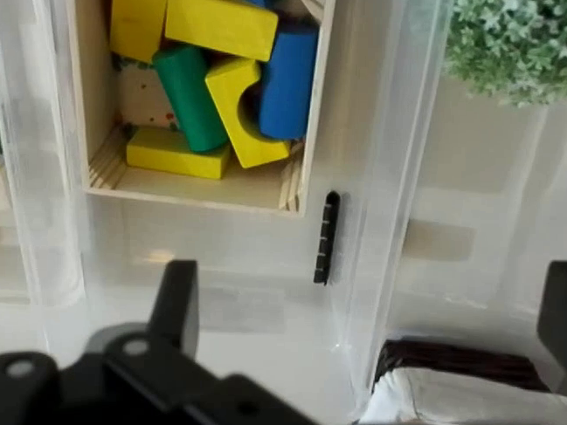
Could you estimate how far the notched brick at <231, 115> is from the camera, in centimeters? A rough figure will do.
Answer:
37
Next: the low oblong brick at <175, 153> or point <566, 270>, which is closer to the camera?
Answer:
point <566, 270>
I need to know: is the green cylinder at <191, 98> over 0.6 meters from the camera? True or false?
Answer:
false
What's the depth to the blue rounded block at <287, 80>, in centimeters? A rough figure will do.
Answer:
36
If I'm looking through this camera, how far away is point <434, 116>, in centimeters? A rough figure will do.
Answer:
41
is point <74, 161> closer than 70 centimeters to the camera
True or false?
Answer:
true
